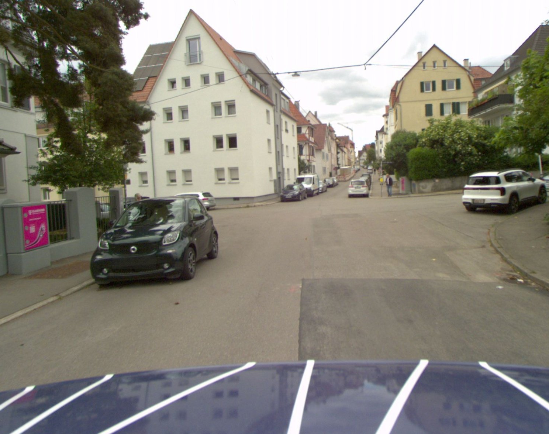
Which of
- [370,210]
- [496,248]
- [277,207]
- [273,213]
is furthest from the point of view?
[277,207]

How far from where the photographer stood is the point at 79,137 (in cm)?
1476

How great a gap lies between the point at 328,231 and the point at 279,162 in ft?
82.5

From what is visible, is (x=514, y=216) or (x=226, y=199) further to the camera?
(x=226, y=199)

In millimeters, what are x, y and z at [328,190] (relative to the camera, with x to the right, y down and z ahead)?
(7025, -3304, 41832)

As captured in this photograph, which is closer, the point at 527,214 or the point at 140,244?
the point at 140,244

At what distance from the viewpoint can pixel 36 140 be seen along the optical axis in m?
16.1

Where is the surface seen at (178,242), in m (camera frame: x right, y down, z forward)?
(-1.65, 0.43, 6.25)

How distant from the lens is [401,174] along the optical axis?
92.3 ft

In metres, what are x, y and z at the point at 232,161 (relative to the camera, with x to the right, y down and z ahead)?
(-3.42, -4.74, 28.91)

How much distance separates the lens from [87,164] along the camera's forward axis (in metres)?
13.6

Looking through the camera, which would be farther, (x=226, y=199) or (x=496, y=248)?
(x=226, y=199)

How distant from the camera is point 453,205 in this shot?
53.2ft

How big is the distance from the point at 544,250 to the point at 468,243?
1.76 meters

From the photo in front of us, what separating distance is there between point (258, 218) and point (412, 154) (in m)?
15.1

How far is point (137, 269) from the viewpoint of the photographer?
594 centimetres

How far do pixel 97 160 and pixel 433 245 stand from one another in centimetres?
1287

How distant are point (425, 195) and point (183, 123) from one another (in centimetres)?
2124

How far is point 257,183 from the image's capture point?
28793 mm

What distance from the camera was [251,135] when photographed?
28.0 meters

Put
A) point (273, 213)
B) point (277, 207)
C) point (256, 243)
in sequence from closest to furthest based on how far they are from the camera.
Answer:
point (256, 243), point (273, 213), point (277, 207)

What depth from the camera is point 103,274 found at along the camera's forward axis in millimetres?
6030

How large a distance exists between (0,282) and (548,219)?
13.4 meters
